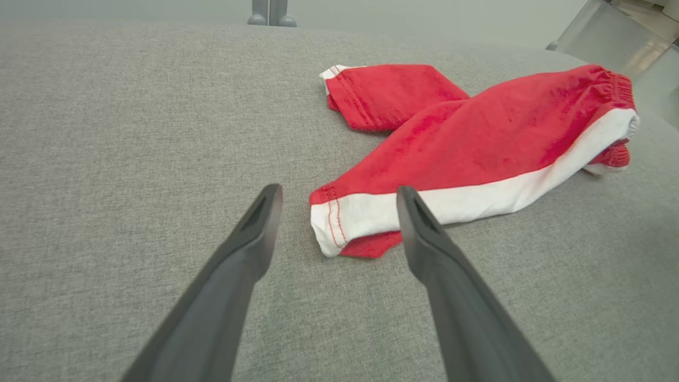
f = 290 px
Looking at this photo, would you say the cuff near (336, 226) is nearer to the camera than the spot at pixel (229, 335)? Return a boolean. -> false
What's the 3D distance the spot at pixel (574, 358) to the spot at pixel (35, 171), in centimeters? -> 35.1
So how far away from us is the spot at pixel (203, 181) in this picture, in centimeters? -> 17.8
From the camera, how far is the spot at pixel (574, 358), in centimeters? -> 18.0
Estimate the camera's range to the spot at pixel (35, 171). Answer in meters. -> 0.157
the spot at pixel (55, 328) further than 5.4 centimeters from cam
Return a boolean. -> true
